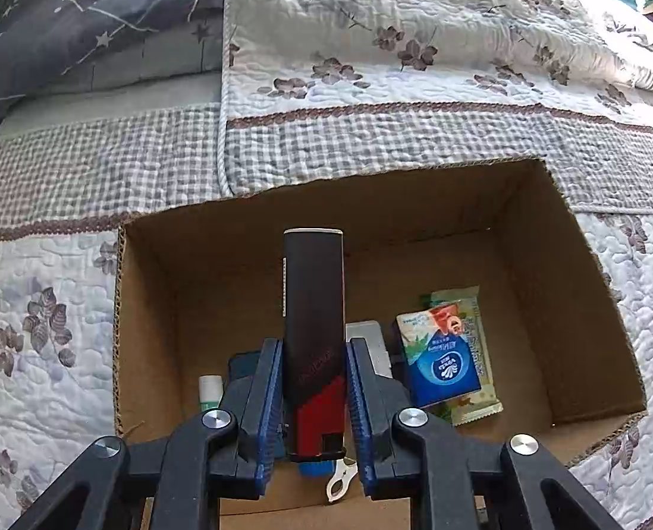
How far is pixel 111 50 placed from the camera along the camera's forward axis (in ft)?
1.33

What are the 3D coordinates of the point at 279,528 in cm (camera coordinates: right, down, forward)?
(-2.8, 17.0, 19.0)

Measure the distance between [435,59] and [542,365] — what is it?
45.6cm

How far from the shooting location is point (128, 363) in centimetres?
19.1

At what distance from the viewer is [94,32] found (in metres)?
0.38

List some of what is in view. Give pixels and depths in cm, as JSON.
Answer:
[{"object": "dark red-and-black case", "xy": [313, 328], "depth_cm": 10.9}, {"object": "open box", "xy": [589, 281], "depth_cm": 21.9}]

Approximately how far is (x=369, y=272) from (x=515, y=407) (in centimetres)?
18.3

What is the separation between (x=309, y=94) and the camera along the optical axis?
1.422ft

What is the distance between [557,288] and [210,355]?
0.962 ft

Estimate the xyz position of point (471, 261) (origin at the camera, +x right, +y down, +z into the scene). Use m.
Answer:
(0.139, -0.003, 0.331)

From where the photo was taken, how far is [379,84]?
45.1cm

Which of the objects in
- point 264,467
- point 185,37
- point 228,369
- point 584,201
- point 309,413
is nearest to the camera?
point 264,467

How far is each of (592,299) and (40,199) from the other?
576mm

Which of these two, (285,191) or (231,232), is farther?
(231,232)

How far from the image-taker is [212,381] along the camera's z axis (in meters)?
0.26

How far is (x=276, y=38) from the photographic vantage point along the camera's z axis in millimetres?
442

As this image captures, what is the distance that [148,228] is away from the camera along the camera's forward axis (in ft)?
0.76

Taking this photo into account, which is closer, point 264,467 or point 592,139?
point 264,467
